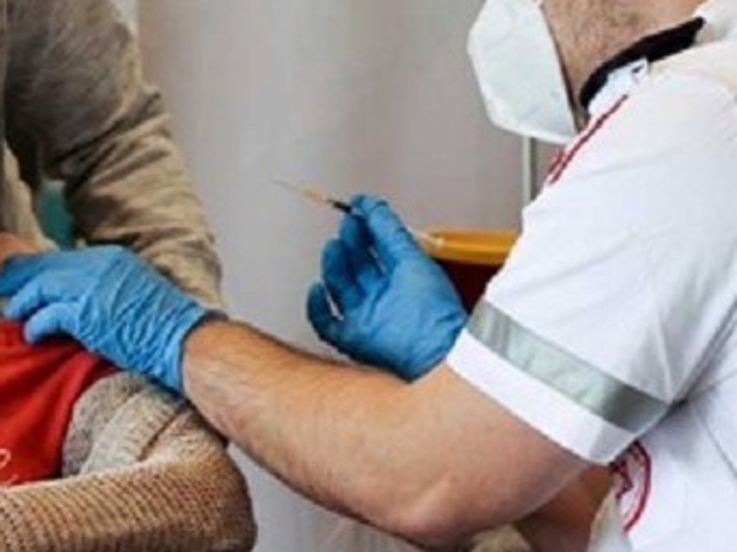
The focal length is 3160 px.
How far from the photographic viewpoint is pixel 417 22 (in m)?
3.33

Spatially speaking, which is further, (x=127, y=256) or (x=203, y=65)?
(x=203, y=65)

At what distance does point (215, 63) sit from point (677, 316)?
141 centimetres

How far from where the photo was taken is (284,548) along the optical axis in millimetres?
3370

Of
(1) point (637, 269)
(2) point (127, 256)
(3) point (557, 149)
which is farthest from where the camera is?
(3) point (557, 149)

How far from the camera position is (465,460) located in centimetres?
207

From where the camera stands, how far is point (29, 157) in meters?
3.13

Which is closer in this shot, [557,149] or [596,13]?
[596,13]

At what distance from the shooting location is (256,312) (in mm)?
3367

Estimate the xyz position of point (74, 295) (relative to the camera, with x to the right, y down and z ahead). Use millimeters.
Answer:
(-224, 15, 2397)

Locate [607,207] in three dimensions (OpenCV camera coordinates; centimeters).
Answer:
(15, -4, 200)

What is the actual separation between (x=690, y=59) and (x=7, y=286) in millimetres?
660

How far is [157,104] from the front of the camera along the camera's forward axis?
2.71 m

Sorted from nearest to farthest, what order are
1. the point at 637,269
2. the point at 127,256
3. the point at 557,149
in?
the point at 637,269 < the point at 127,256 < the point at 557,149

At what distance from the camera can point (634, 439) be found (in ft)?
6.70

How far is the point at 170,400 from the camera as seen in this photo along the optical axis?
2.43 meters

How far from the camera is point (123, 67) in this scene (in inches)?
105

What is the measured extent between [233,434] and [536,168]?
1.12 meters

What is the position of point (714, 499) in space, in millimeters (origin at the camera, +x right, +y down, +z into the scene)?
(221, 143, 2034)

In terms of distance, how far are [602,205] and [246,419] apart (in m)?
0.42

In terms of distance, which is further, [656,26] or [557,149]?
[557,149]

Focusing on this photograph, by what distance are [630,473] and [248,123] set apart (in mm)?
1272

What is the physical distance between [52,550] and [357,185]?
1165 mm
